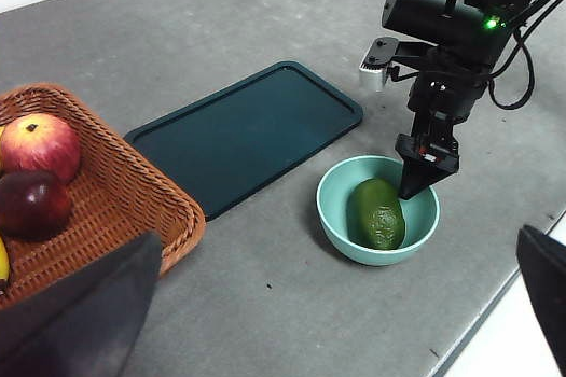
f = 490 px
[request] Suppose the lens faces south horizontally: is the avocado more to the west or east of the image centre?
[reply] West
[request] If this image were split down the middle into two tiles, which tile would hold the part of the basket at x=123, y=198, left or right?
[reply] Left
